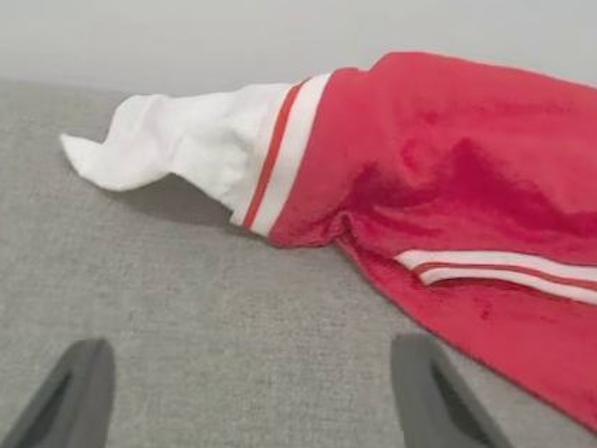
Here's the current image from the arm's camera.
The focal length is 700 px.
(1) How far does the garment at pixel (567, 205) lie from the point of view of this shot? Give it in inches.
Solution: That's 9.6 in.
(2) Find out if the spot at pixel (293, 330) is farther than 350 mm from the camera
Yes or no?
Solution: no
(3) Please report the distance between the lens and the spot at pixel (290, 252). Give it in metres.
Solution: It's roughly 0.243 m from the lens.
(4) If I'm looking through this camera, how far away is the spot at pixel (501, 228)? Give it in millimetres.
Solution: Its depth is about 252 mm.
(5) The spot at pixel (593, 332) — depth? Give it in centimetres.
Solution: About 22.5 cm from the camera.
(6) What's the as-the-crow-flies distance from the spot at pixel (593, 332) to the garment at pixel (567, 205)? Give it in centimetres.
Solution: roughly 4.4 cm
